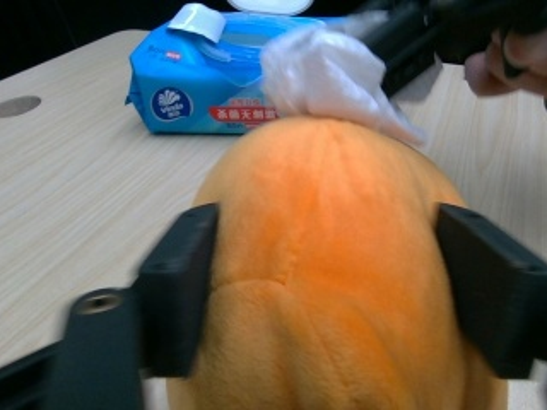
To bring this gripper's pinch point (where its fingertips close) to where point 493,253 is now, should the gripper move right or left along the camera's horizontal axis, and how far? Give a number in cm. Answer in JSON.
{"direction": "right", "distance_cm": 2.7}

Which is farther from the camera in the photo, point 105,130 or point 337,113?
point 105,130

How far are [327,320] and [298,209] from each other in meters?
0.03

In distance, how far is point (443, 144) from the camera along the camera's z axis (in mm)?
289

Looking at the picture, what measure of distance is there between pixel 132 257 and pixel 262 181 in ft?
0.53

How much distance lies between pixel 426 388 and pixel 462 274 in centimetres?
2.6

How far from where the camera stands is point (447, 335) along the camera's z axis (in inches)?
3.07

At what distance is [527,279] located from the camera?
0.205 ft

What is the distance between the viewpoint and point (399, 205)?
0.283ft

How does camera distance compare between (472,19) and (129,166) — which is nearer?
(472,19)

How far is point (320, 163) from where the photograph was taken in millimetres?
87

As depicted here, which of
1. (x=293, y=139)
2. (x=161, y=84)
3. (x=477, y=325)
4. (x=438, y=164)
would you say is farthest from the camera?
(x=161, y=84)

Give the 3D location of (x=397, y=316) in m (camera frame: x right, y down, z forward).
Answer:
(0.025, 0.023, 0.075)

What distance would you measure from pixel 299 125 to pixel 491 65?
0.12 m

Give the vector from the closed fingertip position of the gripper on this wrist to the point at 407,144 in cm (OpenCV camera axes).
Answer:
(2.5, -2.5, 0.1)

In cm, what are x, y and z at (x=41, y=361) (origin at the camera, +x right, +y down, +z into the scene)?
(-4.0, 2.7, 6.5)

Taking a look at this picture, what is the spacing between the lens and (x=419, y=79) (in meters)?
0.13

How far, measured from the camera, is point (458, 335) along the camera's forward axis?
0.262 ft

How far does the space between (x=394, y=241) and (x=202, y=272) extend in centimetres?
4.2

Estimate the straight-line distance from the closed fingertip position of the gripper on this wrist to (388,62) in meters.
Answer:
0.06

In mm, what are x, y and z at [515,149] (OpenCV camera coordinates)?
(188, -43, 277)

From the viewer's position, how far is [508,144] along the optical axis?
282mm

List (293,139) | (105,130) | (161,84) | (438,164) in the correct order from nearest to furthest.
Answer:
(293,139)
(438,164)
(161,84)
(105,130)

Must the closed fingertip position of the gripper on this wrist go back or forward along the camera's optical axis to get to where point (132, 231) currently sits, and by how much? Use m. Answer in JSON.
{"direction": "forward", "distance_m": 0.129}

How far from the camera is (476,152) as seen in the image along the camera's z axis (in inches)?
10.88

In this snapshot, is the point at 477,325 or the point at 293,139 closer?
the point at 477,325
